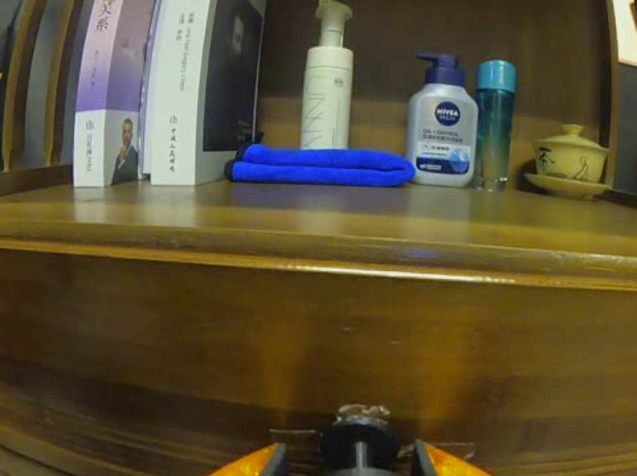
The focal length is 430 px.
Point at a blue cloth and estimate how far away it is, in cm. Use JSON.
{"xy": [329, 167], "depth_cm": 31.2}
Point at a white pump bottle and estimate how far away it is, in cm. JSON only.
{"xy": [329, 58], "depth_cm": 33.5}
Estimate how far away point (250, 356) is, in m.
0.133
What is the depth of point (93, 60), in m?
0.235
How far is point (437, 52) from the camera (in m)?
0.422
